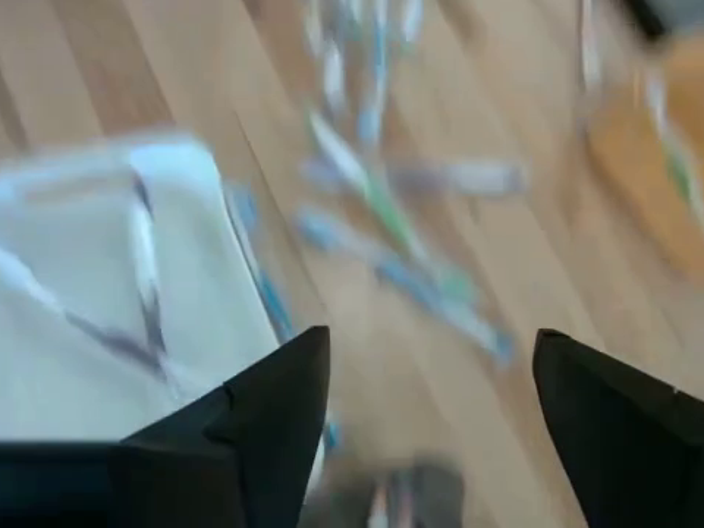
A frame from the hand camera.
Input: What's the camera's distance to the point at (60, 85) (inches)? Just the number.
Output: 13.6
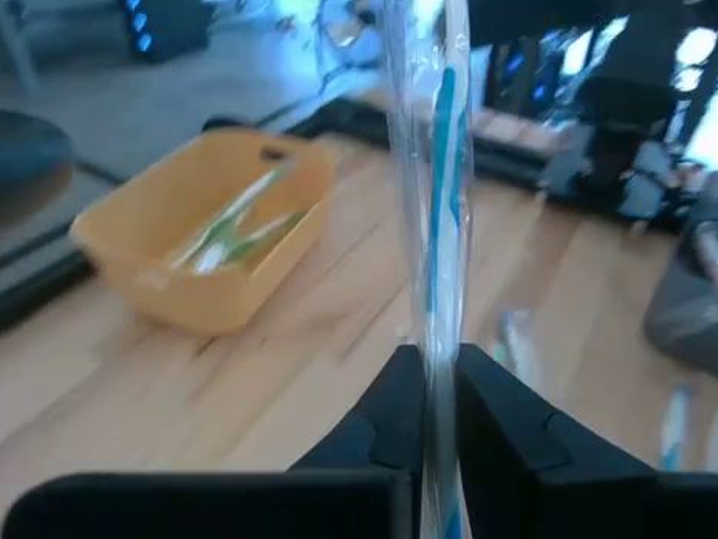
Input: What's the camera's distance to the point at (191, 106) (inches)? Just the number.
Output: 113.6
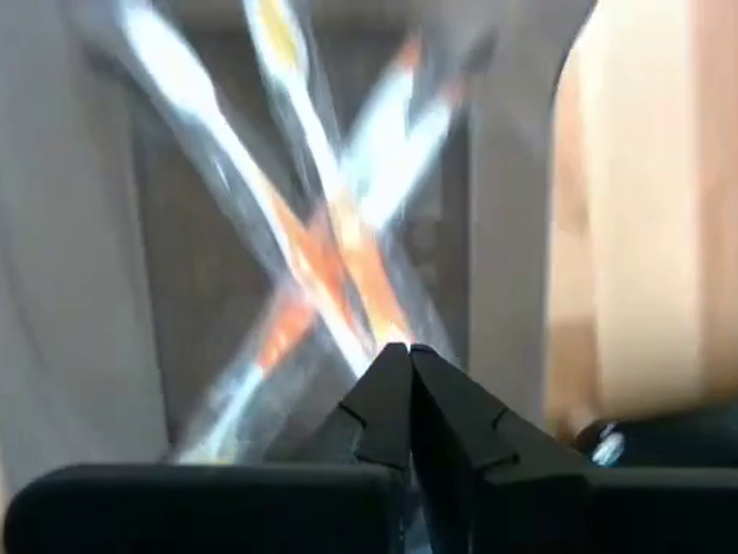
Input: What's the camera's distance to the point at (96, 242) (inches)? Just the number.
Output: 7.0
